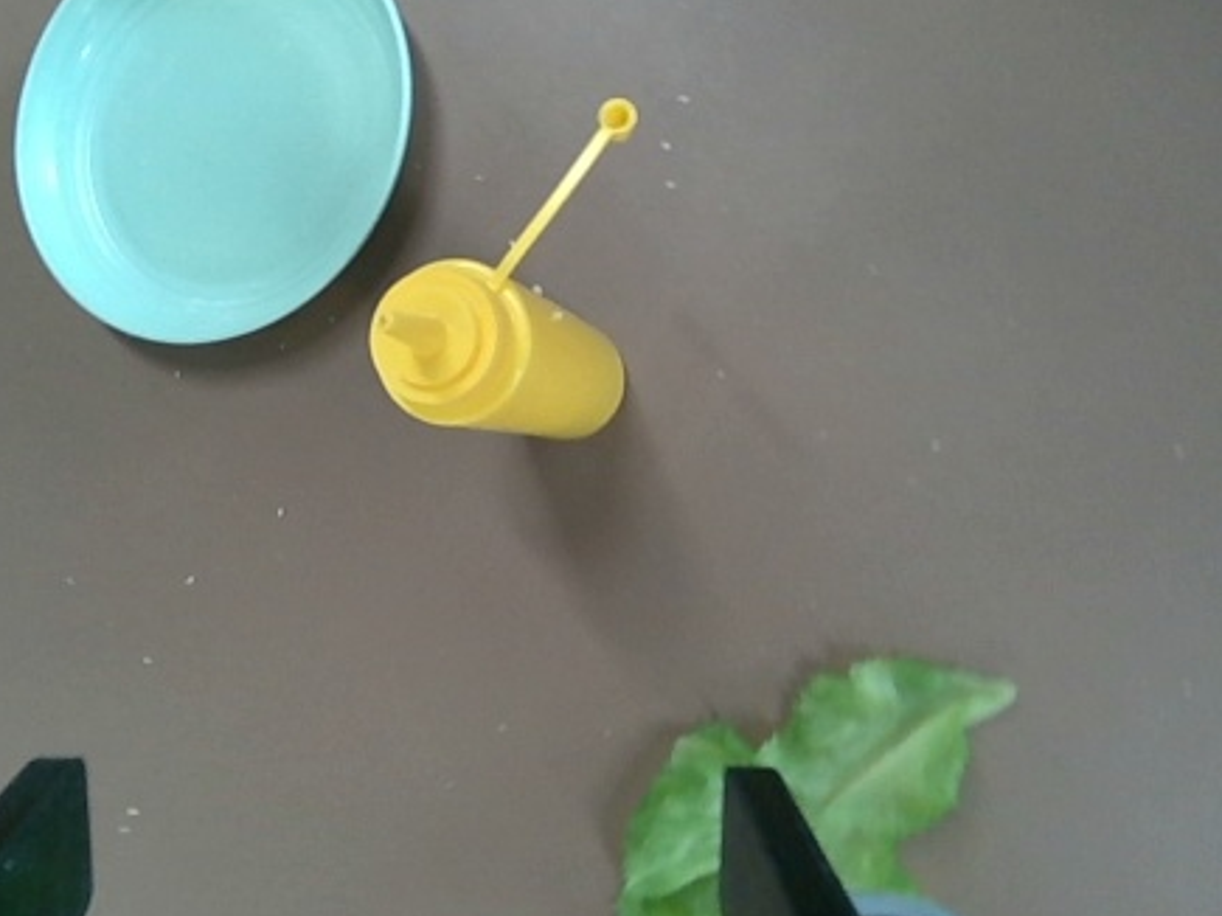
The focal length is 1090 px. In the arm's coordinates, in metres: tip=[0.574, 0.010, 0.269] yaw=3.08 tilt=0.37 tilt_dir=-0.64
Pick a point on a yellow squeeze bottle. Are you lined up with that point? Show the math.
Yellow squeeze bottle: pixel (476, 349)
Spot straight below the gripper: (673, 603)
Gap right in the picture ≈ -0.029 m
Gap up in the picture ≈ 0.082 m
Picture right, in the arm's axes = (cos(yaw), sin(yaw)) = (cos(3.08), sin(3.08)) = (-0.998, 0.062)
Picture up, in the arm's axes = (-sin(yaw), cos(yaw)) = (-0.062, -0.998)
Move = gap right · picture right + gap up · picture up = -0.029 · (-0.998, 0.062) + 0.082 · (-0.062, -0.998) = (0.024, -0.084) m
New position = tip + move = (0.574, 0.010) + (0.024, -0.084) = (0.598, -0.074) m
Length of the move = √(0.024² + (-0.084)²) = 0.087 m
Lined up (within 0.02 m)? 0.087 ≥ 0.02, so no
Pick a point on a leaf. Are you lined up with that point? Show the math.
Leaf: pixel (869, 748)
Spot straight below the gripper: (673, 603)
Gap right in the picture ≈ 0.070 m
Gap up in the picture ≈ -0.049 m
Picture right, in the arm's axes = (cos(yaw), sin(yaw)) = (cos(3.08), sin(3.08)) = (-0.998, 0.062)
Picture up, in the arm's axes = (-sin(yaw), cos(yaw)) = (-0.062, -0.998)
Move = gap right · picture right + gap up · picture up = 0.070 · (-0.998, 0.062) + (-0.049) · (-0.062, -0.998) = (-0.067, 0.053) m
New position = tip + move = (0.574, 0.010) + (-0.067, 0.053) = (0.507, 0.063) m
Length of the move = √((-0.067)² + 0.053²) = 0.085 m
Lined up (within 0.02 m)? 0.085 ≥ 0.02, so no
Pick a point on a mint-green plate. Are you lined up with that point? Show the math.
Mint-green plate: pixel (214, 108)
Spot straight below the gripper: (673, 603)
Gap right in the picture ≈ -0.203 m
Gap up in the picture ≈ 0.220 m
Picture right, in the arm's axes = (cos(yaw), sin(yaw)) = (cos(3.08), sin(3.08)) = (-0.998, 0.062)
Picture up, in the arm's axes = (-sin(yaw), cos(yaw)) = (-0.062, -0.998)
Move = gap right · picture right + gap up · picture up = -0.203 · (-0.998, 0.062) + 0.220 · (-0.062, -0.998) = (0.189, -0.232) m
New position = tip + move = (0.574, 0.010) + (0.189, -0.232) = (0.763, -0.222) m
Length of the move = √(0.189² + (-0.232)²) = 0.299 m
Lined up (within 0.02 m)? 0.299 ≥ 0.02, so no
